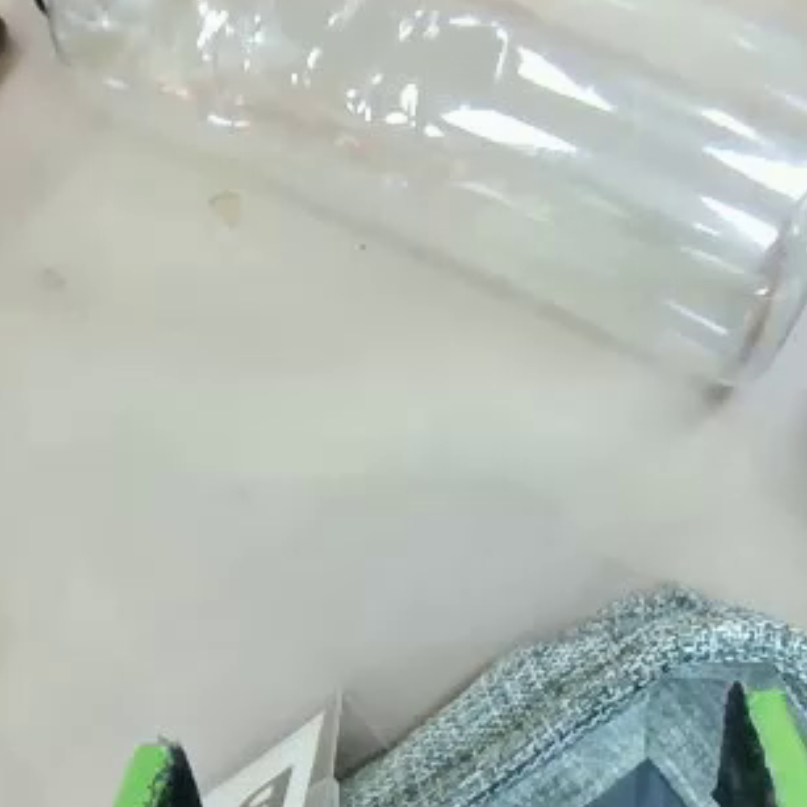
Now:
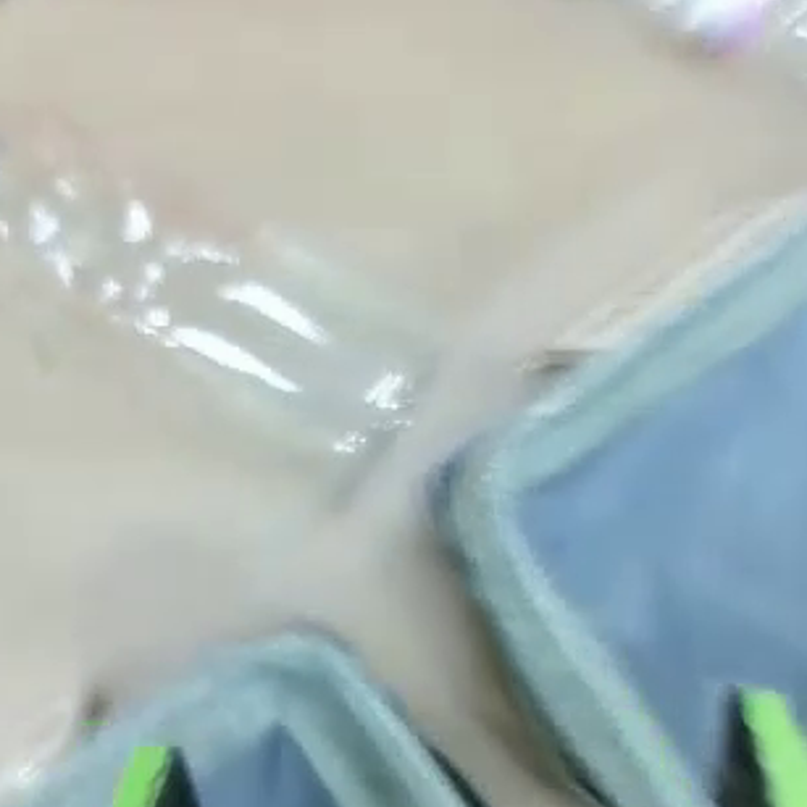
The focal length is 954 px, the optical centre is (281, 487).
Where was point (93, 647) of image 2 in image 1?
[339, 649]
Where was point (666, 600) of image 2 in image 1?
out of view
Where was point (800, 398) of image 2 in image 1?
out of view
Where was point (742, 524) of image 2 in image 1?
out of view
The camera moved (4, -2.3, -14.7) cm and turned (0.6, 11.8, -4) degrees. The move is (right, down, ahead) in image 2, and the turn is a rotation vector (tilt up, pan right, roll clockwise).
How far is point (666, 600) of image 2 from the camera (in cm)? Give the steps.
Match in image 1: out of view, so can't triangulate
Depth by eye ≈ 37.4 cm
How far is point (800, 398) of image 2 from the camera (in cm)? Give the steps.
Match in image 1: out of view, so can't triangulate
Depth by eye ≈ 37.7 cm
